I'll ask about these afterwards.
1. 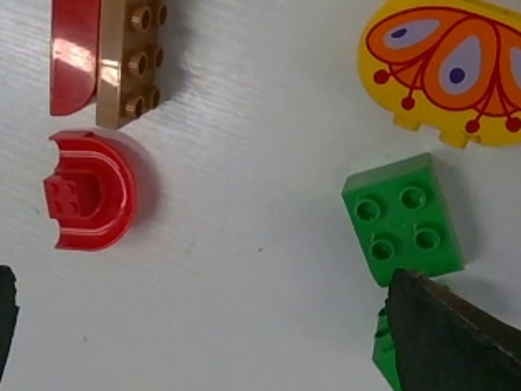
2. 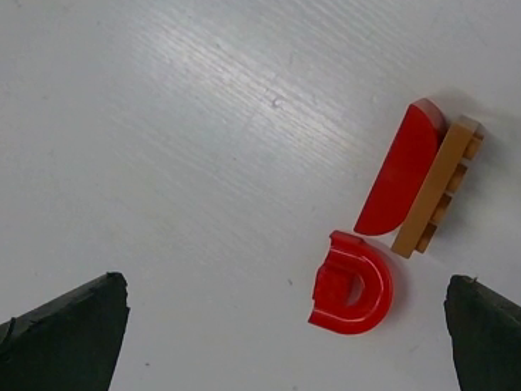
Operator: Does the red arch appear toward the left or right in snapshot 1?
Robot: left
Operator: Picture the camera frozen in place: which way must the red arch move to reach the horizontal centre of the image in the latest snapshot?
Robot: left
